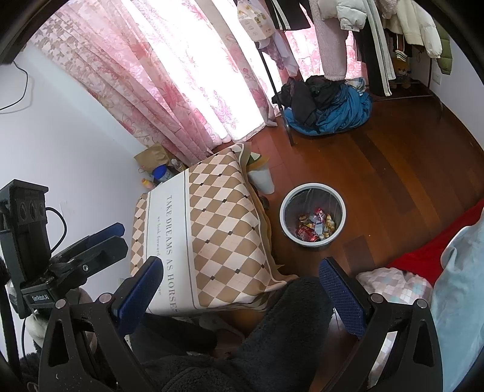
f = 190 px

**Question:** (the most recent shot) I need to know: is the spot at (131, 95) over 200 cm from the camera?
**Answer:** Nope

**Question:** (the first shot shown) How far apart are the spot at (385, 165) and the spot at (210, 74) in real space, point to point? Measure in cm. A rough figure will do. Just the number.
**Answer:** 115

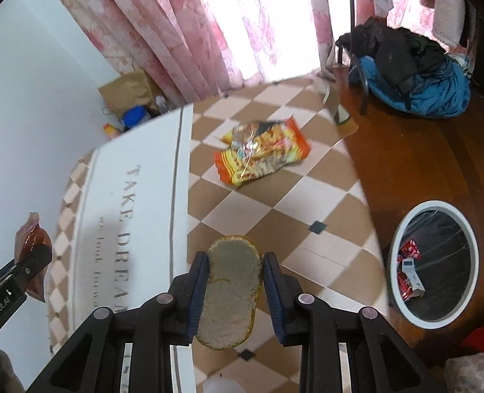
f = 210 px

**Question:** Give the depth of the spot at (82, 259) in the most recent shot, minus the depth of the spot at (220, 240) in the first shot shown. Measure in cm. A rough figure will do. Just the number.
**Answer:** -28

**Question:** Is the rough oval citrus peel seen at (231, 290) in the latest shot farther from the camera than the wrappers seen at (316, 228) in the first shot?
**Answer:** Nope

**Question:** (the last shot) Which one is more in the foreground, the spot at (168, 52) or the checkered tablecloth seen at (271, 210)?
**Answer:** checkered tablecloth seen at (271, 210)

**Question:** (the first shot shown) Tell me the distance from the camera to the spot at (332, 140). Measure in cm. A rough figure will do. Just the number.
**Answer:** 104

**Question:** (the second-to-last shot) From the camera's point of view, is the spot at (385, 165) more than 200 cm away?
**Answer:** Nope

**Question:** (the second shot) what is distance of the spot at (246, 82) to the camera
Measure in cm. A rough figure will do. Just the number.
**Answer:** 96

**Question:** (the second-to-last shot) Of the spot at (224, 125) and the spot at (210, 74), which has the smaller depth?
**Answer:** spot at (210, 74)

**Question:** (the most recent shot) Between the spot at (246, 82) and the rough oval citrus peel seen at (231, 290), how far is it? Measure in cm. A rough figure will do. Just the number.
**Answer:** 105

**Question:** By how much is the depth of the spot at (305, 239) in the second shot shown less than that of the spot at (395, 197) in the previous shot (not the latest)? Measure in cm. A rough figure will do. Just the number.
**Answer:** 52

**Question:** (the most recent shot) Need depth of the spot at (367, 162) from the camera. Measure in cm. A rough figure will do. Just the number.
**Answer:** 66

